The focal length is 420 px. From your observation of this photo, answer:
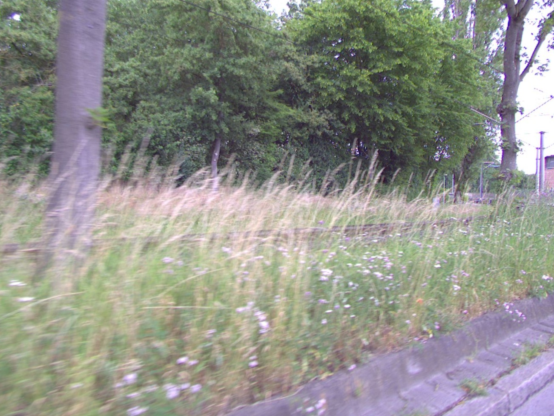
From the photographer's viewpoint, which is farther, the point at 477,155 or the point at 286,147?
the point at 477,155

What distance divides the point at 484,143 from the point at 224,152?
38.4 meters

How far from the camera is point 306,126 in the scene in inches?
909

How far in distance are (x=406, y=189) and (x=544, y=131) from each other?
12.8 meters

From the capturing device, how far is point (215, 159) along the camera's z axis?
19321 mm

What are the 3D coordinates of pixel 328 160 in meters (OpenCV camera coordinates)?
(3.10, -2.78, 25.38)

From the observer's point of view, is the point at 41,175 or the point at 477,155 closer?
the point at 41,175

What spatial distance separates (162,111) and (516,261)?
1629 cm

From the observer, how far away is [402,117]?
25.3 m

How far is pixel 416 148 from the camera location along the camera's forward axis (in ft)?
101

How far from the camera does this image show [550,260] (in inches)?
200

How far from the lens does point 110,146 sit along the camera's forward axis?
16.4 m

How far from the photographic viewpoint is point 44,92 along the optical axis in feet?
49.1

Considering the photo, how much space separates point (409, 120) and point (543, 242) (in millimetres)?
22512

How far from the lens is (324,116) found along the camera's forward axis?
23.7 meters

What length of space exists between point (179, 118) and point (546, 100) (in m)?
19.4

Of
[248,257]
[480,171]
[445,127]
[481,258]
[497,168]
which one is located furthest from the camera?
[480,171]

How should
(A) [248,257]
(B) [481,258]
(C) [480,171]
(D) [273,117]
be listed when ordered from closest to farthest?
(B) [481,258] → (A) [248,257] → (D) [273,117] → (C) [480,171]

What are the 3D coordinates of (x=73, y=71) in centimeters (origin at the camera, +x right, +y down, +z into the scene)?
(-153, -99, 317)

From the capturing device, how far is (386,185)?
30.5 m

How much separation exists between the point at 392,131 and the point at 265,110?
1165 centimetres

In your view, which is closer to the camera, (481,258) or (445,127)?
(481,258)

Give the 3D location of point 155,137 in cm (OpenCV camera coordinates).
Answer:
(-496, -278, 1728)
